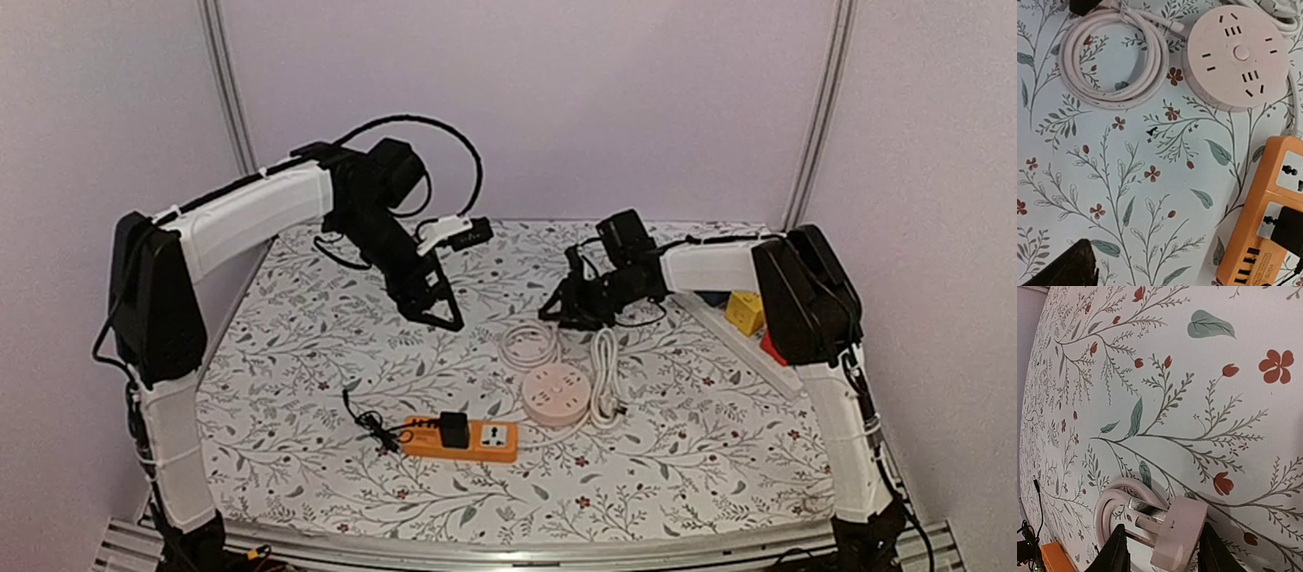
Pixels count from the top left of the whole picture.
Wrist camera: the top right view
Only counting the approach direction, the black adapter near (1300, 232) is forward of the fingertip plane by 8 centimeters.
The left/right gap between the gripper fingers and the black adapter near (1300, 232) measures 8 centimeters right.
